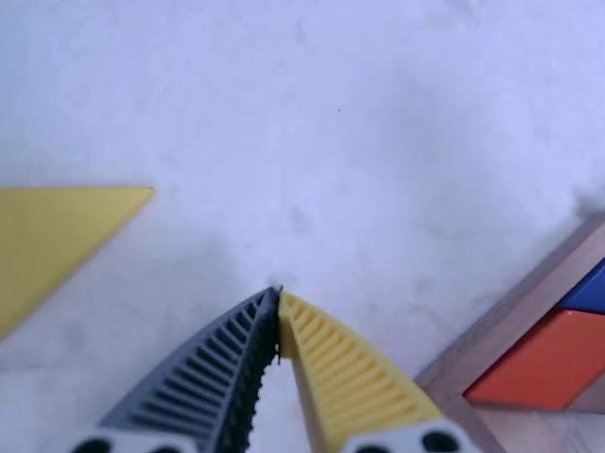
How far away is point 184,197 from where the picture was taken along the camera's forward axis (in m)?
0.151

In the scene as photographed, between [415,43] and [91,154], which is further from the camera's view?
[415,43]

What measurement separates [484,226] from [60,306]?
15.4 cm

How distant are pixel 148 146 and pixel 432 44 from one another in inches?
4.65

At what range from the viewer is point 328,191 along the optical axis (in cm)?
15.8

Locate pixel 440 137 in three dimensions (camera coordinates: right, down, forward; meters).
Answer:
(0.054, -0.035, 0.168)

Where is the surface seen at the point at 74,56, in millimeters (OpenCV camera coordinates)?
(-81, -61, 153)

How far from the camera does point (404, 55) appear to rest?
0.171 metres

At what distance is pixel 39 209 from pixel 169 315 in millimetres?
53

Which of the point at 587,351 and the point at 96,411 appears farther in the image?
the point at 587,351

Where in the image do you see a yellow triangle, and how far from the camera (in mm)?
(58, 236), 135 mm

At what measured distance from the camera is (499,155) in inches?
6.72

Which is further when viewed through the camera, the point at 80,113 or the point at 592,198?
the point at 592,198

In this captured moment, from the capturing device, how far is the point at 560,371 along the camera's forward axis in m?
0.159

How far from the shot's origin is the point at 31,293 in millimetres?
131

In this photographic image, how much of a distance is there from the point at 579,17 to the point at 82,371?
0.794ft

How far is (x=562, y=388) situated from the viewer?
15.9 cm

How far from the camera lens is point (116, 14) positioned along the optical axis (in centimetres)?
15.7
